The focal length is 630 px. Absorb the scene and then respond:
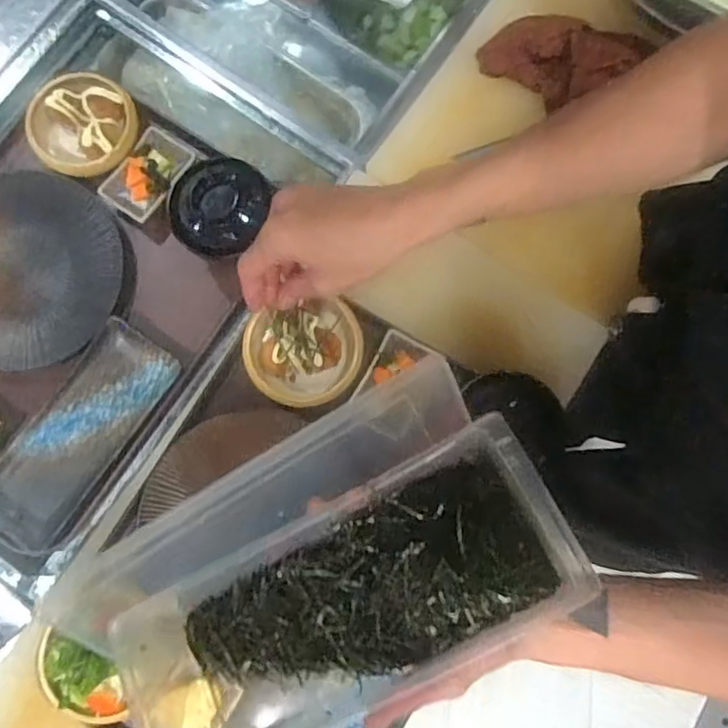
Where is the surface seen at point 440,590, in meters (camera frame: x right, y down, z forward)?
(0.045, 0.132, 0.368)

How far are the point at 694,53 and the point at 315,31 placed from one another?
48.3 cm

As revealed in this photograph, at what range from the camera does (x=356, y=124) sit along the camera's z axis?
707 millimetres

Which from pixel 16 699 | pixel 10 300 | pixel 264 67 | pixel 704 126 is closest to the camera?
pixel 704 126

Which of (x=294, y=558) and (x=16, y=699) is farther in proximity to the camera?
(x=16, y=699)

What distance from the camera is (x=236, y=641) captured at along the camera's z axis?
0.41 metres

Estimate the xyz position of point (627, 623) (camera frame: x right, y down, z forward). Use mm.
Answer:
(165, 163, 392)

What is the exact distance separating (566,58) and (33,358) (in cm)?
57.9

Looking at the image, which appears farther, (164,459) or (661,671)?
(164,459)

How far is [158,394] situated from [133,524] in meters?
0.13

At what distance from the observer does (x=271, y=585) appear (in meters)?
0.40

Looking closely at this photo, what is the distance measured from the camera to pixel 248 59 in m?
0.71

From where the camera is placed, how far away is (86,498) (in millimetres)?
596

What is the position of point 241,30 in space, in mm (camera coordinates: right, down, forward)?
(-137, -374, 707)

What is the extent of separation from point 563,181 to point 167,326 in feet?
1.32

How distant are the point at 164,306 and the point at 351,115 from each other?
0.30 m

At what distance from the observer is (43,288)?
61.8cm

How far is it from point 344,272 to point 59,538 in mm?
378

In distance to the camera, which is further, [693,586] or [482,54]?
[482,54]

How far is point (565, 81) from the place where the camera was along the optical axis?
60.5 centimetres

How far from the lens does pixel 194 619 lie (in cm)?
41.5

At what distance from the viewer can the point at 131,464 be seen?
602 millimetres

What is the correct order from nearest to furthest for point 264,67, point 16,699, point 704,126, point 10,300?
point 704,126, point 16,699, point 10,300, point 264,67
